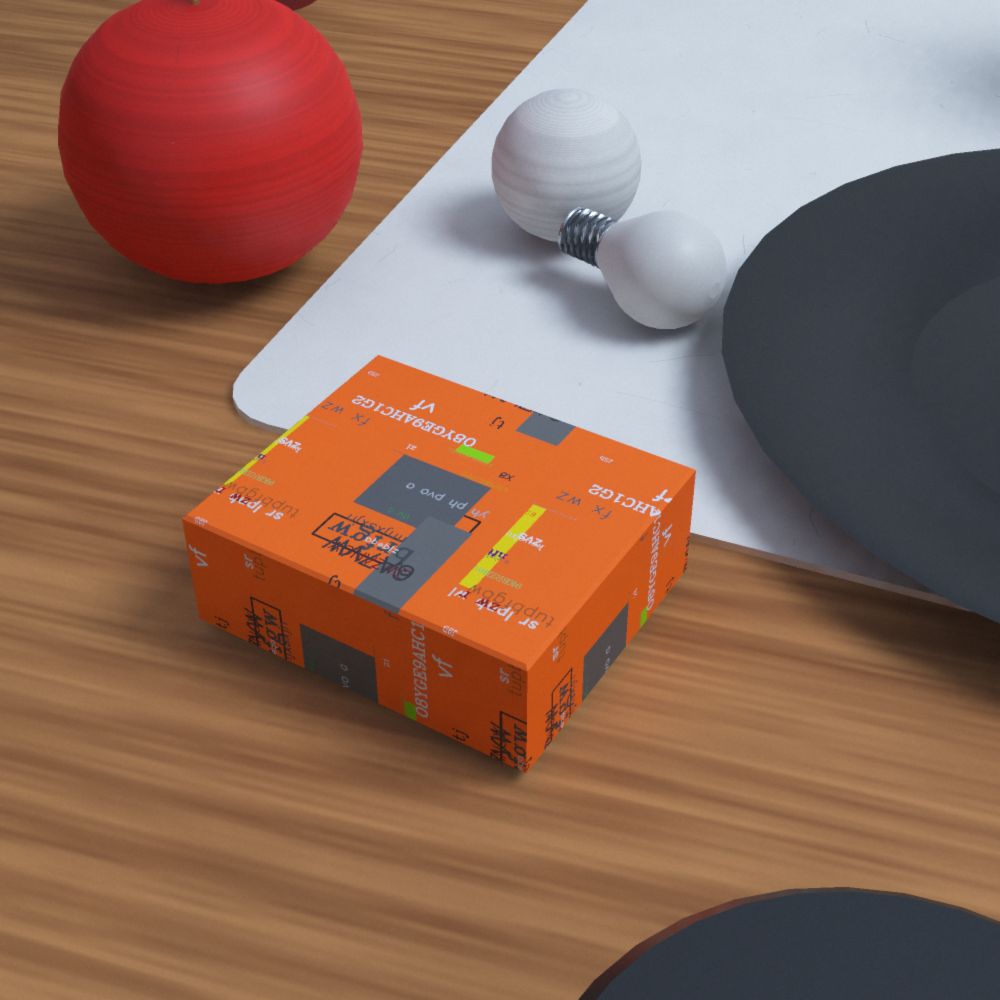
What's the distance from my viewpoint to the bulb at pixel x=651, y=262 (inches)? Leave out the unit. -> 15.6
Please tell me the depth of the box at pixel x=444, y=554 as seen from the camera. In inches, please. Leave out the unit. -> 12.0
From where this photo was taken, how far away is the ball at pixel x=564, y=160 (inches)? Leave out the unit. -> 16.7
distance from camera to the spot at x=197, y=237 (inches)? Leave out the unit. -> 15.7
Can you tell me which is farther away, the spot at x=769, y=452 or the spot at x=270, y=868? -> spot at x=769, y=452
